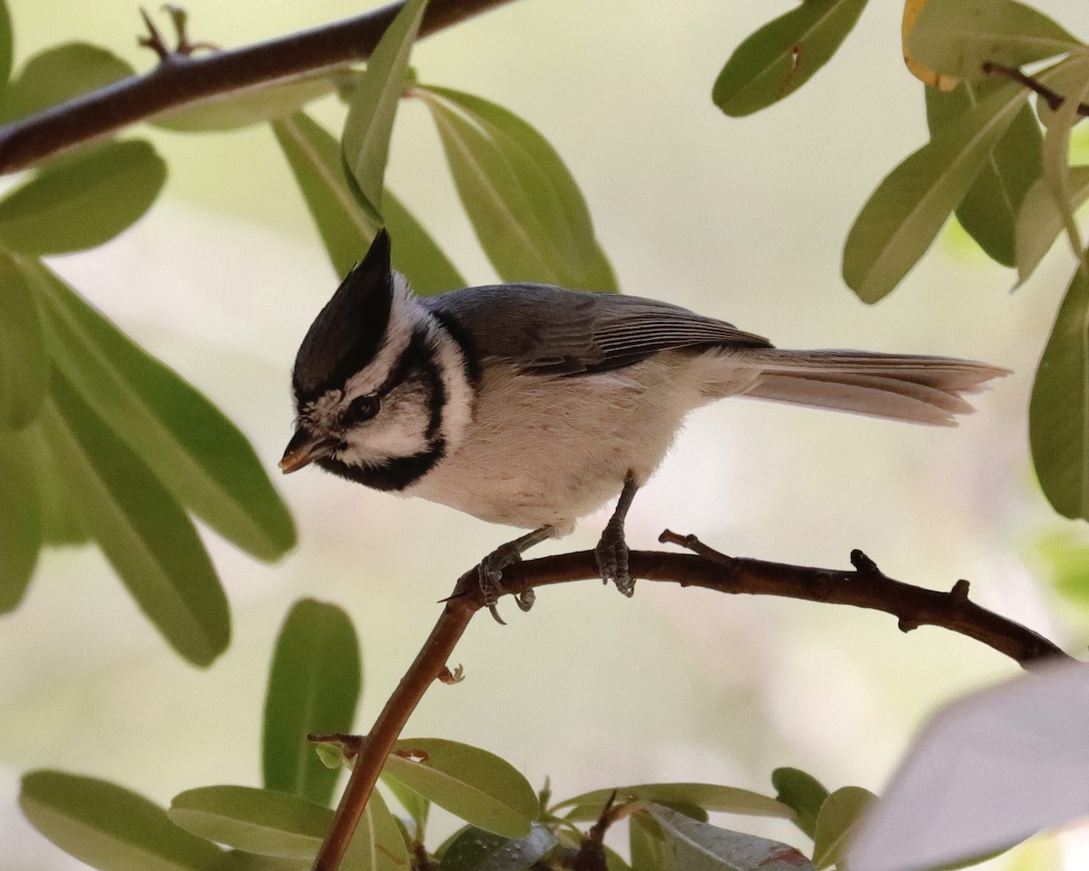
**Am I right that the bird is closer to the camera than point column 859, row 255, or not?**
no

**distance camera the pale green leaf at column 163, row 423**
277 mm

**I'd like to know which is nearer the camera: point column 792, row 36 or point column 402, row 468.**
point column 792, row 36

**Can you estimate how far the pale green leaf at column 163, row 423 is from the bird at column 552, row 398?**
64 mm

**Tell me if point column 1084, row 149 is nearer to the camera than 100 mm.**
no

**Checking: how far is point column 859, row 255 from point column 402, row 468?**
85 mm

